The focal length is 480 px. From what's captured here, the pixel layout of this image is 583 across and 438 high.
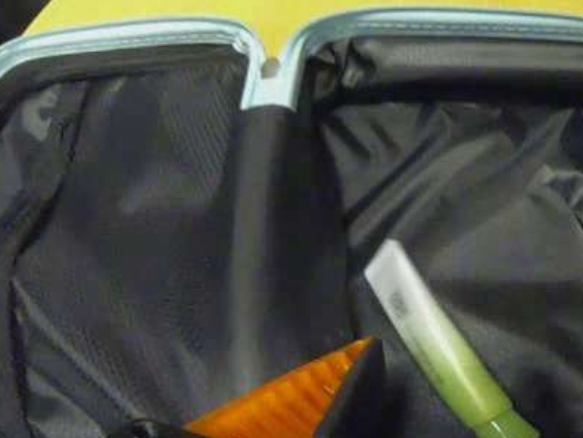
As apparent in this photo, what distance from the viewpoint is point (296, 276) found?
0.190m

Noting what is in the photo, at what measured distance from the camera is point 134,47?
0.276 meters

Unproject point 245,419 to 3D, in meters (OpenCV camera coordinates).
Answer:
(-0.016, 0.055, 0.109)

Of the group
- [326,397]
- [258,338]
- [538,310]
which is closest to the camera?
[326,397]

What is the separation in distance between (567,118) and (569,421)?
0.716ft

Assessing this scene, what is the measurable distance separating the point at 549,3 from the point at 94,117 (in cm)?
39.2

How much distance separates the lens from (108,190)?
253mm

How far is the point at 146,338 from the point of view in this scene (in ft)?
0.700

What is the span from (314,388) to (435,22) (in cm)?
22.6

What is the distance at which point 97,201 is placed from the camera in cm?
25.2

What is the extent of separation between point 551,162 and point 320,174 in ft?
0.467

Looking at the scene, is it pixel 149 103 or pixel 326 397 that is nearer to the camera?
pixel 326 397

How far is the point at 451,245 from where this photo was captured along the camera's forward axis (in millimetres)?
237

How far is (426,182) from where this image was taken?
10.19 inches

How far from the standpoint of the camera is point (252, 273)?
7.17 inches

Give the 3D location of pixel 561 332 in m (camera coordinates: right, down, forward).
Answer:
(0.130, 0.070, 0.205)

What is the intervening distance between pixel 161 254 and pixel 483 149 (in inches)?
7.73

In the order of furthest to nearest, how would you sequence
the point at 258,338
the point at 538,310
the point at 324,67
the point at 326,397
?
the point at 324,67 → the point at 538,310 → the point at 258,338 → the point at 326,397

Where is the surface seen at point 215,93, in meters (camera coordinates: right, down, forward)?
(-0.048, -0.078, 0.267)

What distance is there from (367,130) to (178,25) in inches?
5.57

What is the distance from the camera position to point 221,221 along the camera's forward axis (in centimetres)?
20.2

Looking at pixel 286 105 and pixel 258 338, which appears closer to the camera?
pixel 258 338
